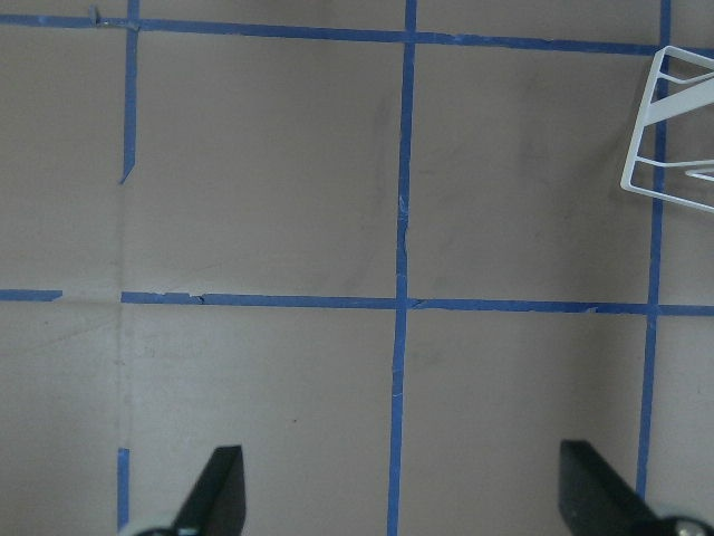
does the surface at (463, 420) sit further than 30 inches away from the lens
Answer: no
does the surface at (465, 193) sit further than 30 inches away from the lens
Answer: no
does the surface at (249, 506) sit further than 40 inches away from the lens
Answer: no
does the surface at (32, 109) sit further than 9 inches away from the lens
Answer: yes
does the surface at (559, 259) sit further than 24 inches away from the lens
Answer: no
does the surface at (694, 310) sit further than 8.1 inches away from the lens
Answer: yes
